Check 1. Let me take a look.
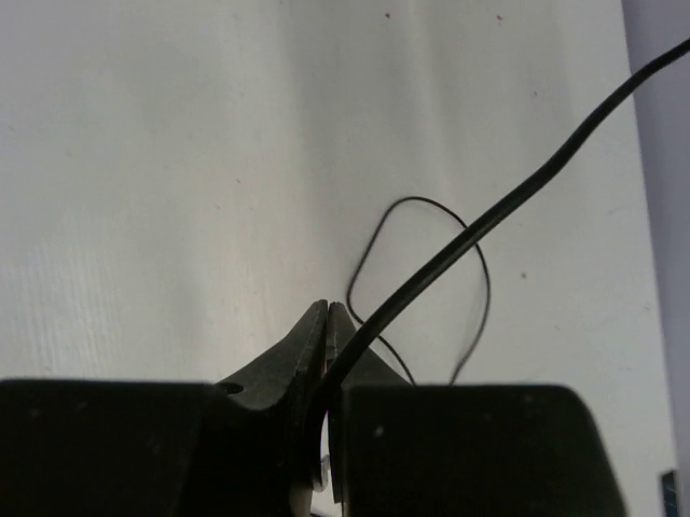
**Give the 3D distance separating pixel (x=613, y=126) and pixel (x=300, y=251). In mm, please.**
434

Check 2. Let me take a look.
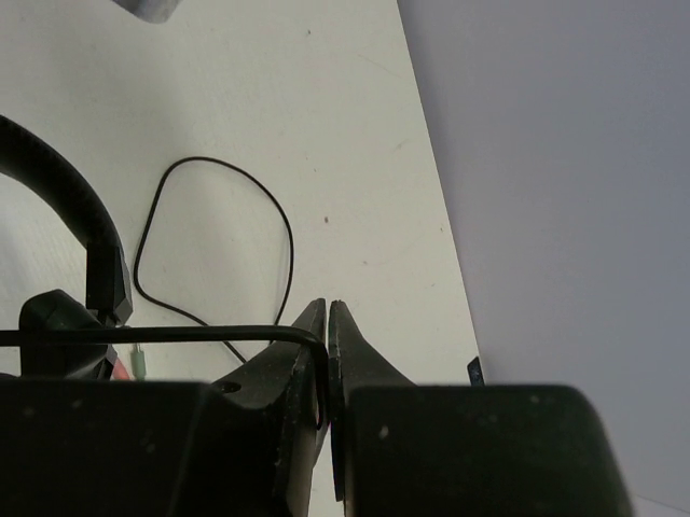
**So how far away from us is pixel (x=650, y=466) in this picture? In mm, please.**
530

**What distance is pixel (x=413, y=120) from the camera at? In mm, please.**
570

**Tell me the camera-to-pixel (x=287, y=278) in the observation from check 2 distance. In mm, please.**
434

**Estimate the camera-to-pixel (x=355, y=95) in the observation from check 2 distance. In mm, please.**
503

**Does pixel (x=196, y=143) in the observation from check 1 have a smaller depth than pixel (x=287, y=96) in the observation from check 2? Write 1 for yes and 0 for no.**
1

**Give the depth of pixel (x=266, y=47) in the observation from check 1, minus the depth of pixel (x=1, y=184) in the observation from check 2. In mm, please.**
76

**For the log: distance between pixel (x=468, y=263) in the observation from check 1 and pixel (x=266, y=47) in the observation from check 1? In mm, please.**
277

